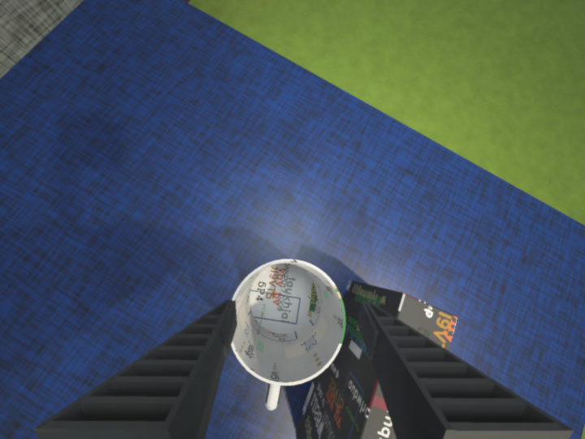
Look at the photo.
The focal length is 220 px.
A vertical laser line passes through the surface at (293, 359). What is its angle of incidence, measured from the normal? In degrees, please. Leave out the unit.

89

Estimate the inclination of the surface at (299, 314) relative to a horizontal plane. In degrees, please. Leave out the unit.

0

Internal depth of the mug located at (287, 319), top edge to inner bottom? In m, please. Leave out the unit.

0.10

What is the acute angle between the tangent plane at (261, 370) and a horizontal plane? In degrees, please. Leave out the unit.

89

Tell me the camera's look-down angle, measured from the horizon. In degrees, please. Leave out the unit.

78

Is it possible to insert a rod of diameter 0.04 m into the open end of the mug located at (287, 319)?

yep

